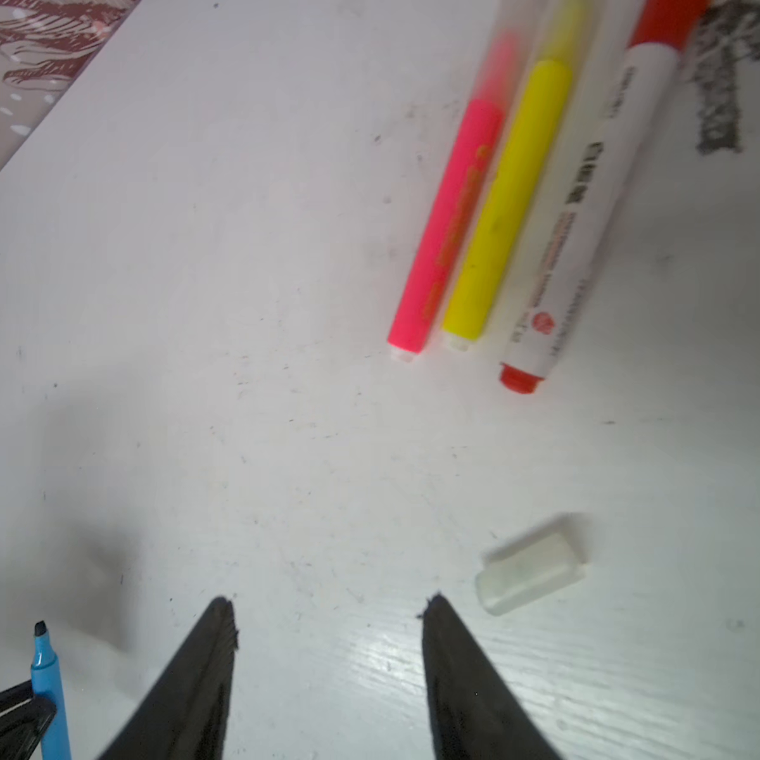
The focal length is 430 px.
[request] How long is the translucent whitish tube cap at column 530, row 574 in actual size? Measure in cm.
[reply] 3.8 centimeters.
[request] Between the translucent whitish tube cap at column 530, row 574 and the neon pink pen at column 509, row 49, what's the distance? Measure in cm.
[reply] 18.6 centimeters.
